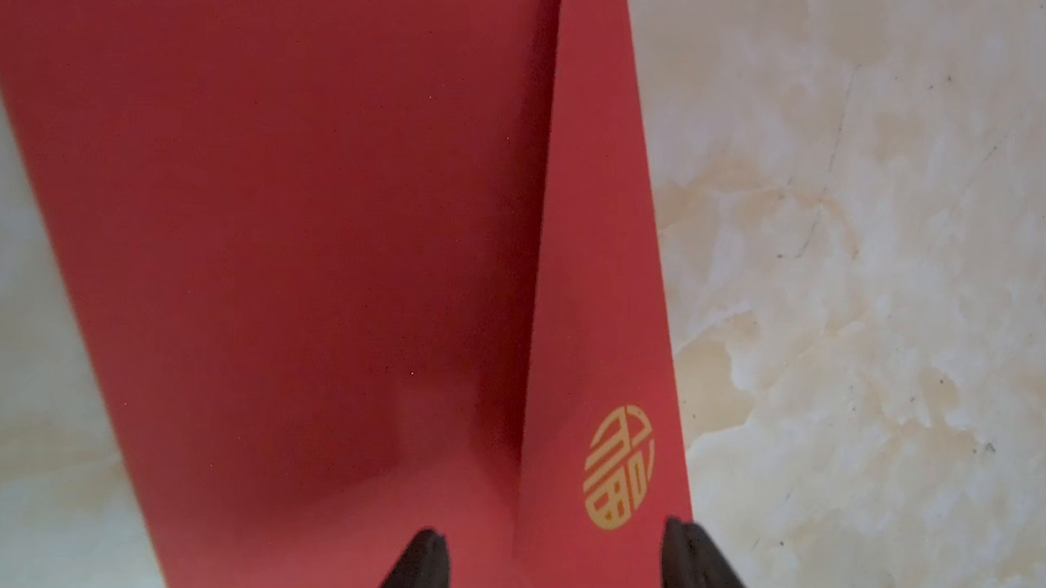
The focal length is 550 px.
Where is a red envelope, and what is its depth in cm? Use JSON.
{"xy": [326, 126], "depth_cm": 10.3}
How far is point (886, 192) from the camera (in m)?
0.182
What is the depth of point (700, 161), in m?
0.146
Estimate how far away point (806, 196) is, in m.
0.165
